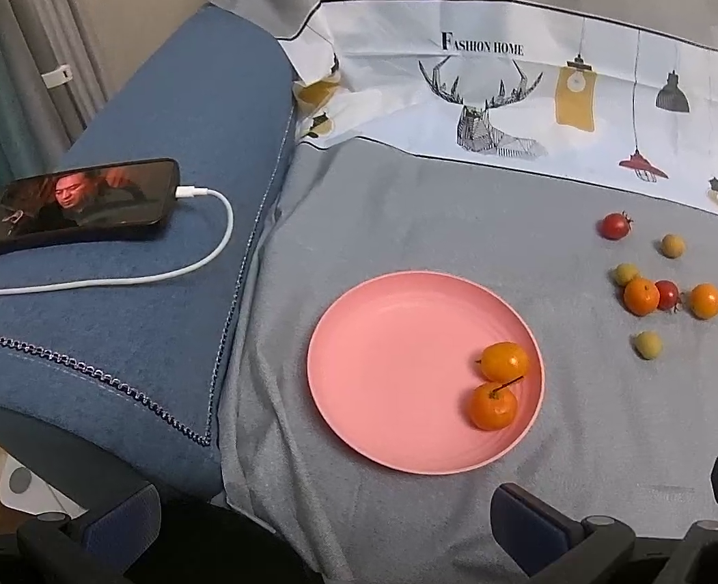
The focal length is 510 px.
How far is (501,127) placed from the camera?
67.8 cm

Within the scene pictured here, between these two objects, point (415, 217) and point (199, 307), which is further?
point (415, 217)

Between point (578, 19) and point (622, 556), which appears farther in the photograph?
point (578, 19)

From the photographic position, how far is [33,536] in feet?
0.237

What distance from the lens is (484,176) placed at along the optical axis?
24.27 inches

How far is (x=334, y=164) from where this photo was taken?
0.610 metres

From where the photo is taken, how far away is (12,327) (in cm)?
27.1

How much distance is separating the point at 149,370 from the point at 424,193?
15.51 inches

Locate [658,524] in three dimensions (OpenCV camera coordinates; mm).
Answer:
(252, 180, 335)

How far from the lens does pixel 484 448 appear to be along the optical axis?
37.6 centimetres

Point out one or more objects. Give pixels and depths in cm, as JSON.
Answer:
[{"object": "pink plate", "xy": [384, 352], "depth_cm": 43.8}, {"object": "grey cloth", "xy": [411, 215], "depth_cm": 56.6}, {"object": "phone", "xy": [80, 205], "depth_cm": 33.1}, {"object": "blue armrest", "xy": [152, 318], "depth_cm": 31.3}]

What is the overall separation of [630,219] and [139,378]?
53.7 cm

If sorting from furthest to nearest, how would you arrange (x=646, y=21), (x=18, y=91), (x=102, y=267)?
(x=18, y=91) → (x=646, y=21) → (x=102, y=267)

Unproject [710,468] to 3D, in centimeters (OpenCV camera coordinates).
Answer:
(32.2, 14.5, 36.0)

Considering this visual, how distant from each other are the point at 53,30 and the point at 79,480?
2.820ft

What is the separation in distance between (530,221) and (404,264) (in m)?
0.167

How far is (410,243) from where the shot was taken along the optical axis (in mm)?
538

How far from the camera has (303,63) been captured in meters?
0.628
